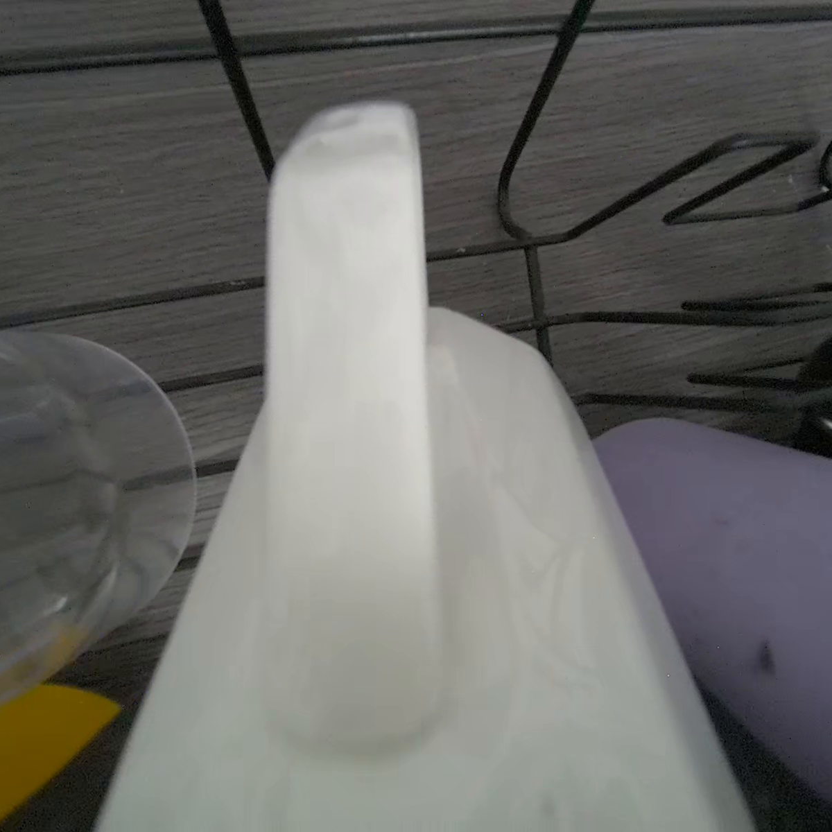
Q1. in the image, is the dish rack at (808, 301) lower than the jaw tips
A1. no

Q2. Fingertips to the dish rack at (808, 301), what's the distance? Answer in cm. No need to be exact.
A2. 22

